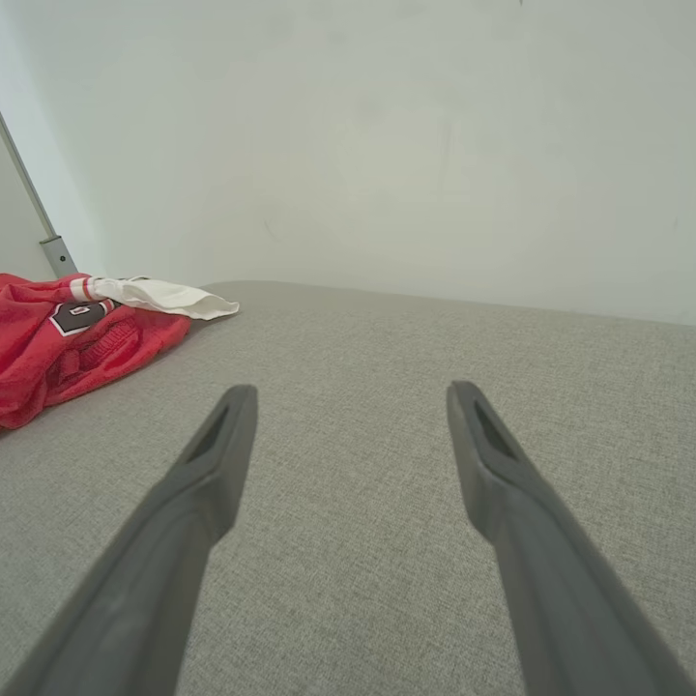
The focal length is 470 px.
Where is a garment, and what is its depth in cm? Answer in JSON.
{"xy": [43, 339], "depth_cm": 37.6}
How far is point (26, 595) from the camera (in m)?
0.241
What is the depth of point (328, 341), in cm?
39.3
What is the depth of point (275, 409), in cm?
31.6
